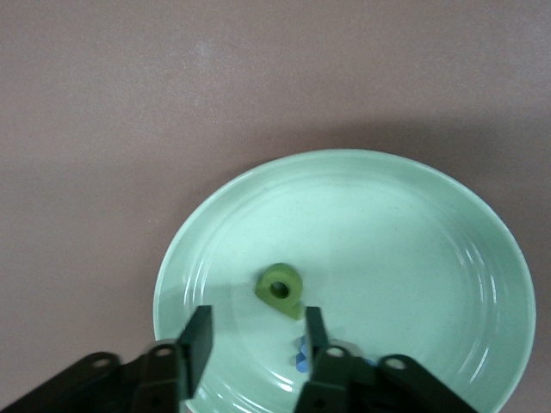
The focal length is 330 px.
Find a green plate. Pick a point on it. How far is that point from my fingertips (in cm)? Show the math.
Where the fingertips would meet: at (257, 336), depth: about 16.4 cm
Green plate: at (414, 271), depth: about 18.8 cm
Forward = object depth - fingertip depth = 18.8 - 16.4 = 2.4 cm
Right of the fingertips: about 8.7 cm
Down from the fingertips: about -2.8 cm
Straight-line distance = sqrt(forward^2 + right^2 + down^2) = sqrt(2.4^2 + 8.7^2 + (-2.8)^2) = 9.4 cm
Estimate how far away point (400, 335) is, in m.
0.20
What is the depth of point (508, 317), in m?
0.17
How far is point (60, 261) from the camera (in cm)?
20.9
